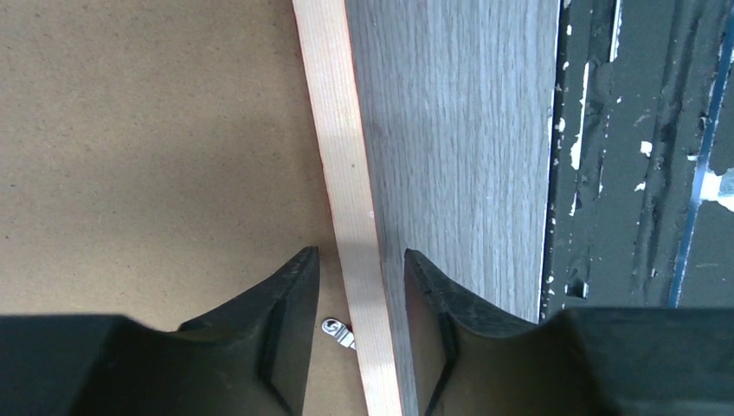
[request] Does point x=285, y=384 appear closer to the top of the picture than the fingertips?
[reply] No.
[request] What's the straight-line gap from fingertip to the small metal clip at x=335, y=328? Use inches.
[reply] 1.7 in.
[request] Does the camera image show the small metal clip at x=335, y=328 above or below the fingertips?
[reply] Below.
